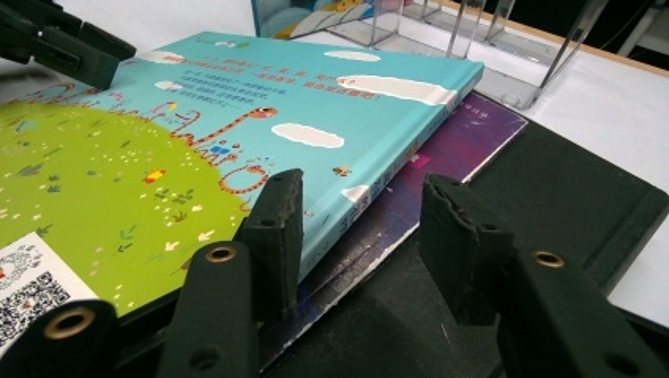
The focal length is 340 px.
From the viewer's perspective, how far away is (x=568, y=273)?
0.208 feet

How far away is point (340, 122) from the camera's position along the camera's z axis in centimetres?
17.7

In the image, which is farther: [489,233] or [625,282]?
[625,282]

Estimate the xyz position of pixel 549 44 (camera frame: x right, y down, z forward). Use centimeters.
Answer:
(23.9, -15.9, 37.6)

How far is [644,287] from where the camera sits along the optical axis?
6.94 inches

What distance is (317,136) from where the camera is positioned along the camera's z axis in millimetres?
169

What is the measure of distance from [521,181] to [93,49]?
0.896 ft

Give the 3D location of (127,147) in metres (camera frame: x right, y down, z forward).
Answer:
(-0.108, -0.022, 0.178)

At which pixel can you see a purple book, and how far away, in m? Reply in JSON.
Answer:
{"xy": [464, 145], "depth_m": 0.176}

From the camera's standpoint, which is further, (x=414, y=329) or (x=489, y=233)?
(x=414, y=329)

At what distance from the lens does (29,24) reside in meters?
0.217

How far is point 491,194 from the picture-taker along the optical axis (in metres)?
0.163

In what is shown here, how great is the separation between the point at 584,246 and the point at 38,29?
347mm

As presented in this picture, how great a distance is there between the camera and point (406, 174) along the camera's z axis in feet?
0.524

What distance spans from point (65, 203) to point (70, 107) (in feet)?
0.378

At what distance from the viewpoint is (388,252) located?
13.1cm

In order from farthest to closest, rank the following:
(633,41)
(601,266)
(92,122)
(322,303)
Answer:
(633,41)
(92,122)
(601,266)
(322,303)

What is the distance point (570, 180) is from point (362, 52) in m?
0.158
